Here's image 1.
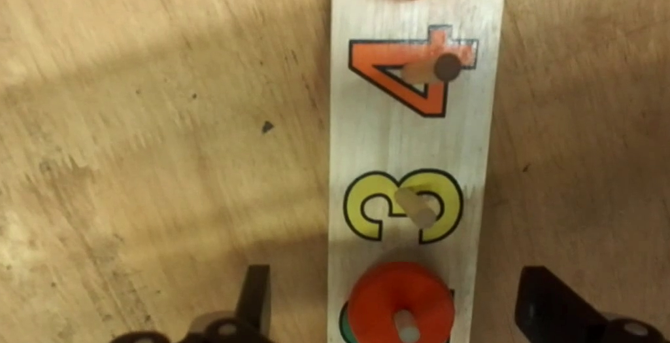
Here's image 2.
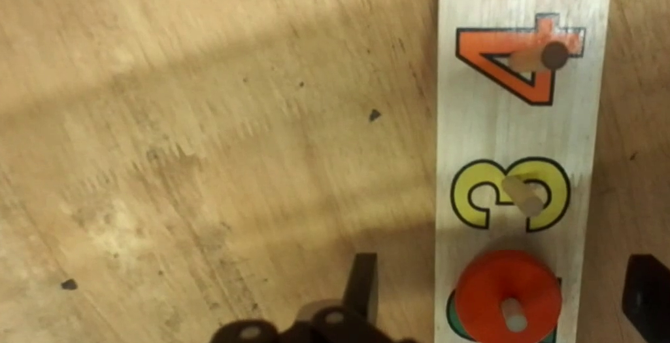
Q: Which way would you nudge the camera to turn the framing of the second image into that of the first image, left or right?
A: right
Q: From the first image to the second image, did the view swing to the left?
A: yes
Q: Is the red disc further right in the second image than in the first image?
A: yes
